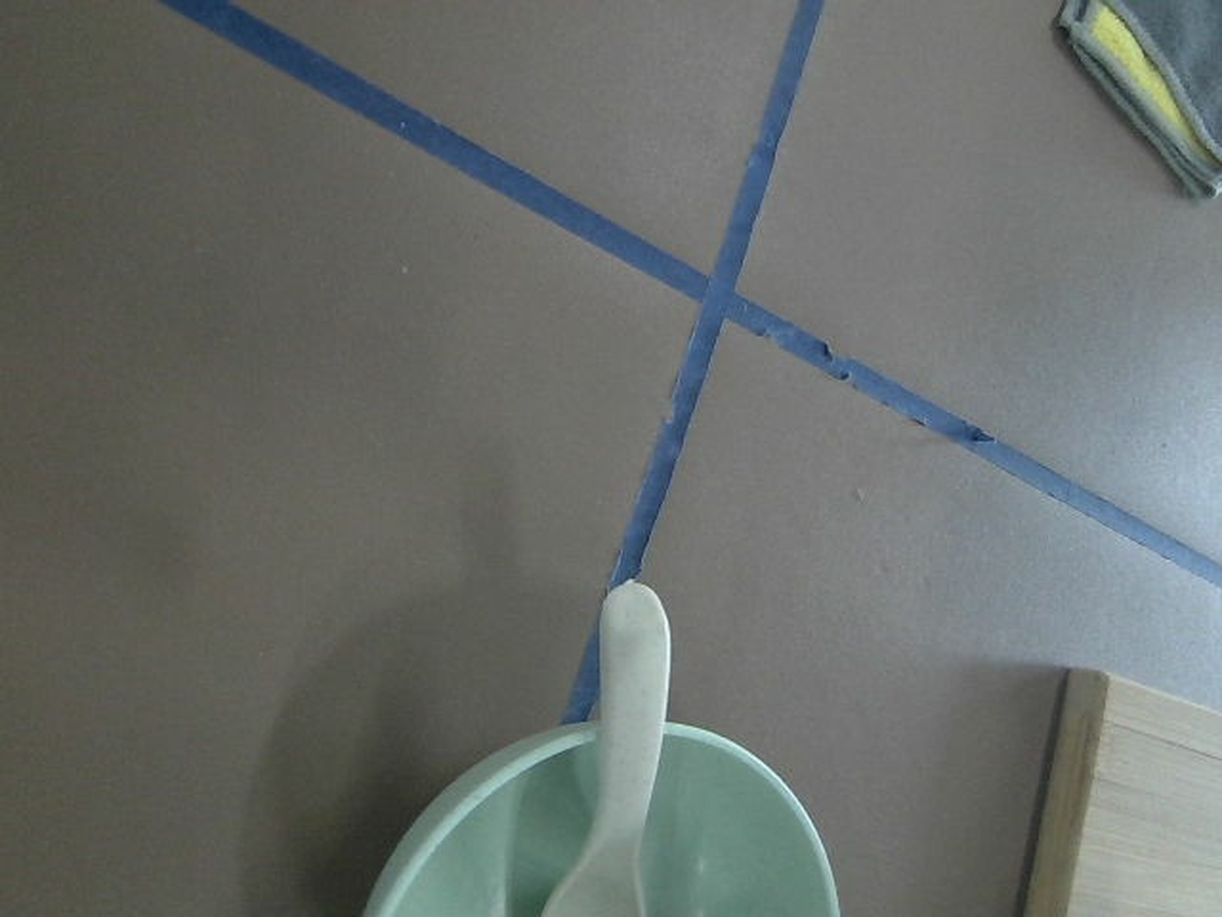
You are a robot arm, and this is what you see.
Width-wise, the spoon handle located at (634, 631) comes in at 0.016 m.
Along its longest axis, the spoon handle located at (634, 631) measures 0.074 m.
